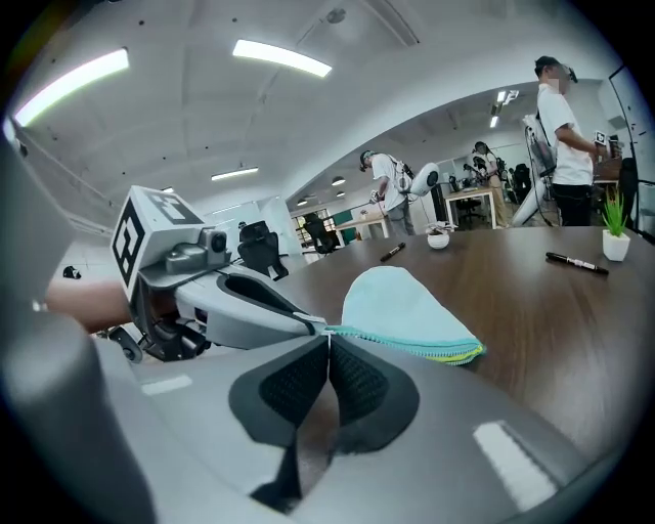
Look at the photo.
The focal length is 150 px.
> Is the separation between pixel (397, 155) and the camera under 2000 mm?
no
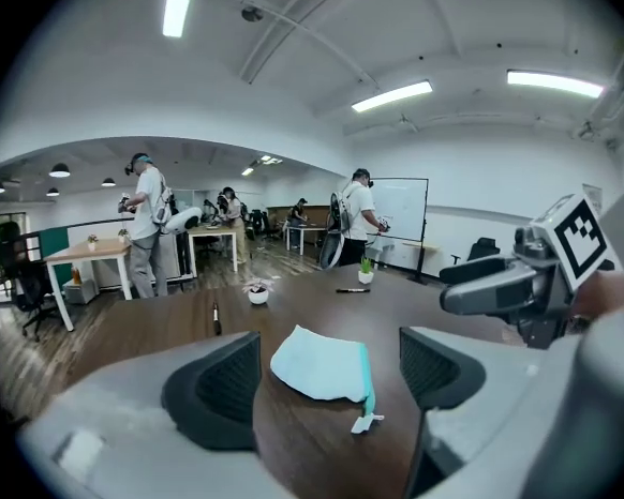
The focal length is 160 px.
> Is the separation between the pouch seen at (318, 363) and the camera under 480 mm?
yes
